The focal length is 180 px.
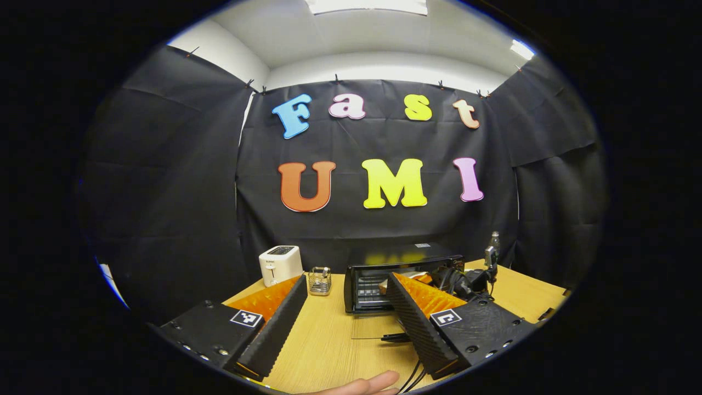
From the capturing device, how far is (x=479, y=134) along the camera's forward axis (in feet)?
2.924

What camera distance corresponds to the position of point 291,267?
0.603 m

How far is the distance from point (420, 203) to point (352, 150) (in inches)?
19.56

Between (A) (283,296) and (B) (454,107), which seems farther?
(B) (454,107)

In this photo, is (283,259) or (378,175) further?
(378,175)

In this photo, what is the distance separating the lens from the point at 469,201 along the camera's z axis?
2.843ft

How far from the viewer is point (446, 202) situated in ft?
2.881

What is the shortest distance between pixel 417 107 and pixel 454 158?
18.20 inches

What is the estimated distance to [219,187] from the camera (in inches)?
32.33

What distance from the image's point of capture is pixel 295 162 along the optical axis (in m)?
0.935

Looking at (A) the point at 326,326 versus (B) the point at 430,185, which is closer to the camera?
(A) the point at 326,326

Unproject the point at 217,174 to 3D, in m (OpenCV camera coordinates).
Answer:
(-0.774, -0.175, 0.812)

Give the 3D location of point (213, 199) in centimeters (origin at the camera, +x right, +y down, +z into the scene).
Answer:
(-77.1, -0.6, 77.9)

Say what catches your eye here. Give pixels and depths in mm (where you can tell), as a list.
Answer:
- electric oven (402, 269): 419 mm
- toaster (280, 264): 569 mm
- bench (329, 340)
- small wire holder (320, 280)

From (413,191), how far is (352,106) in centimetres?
69.3

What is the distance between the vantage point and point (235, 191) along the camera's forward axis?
0.939m

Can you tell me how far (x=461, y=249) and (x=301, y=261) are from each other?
0.917 m

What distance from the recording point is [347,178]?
0.920 metres
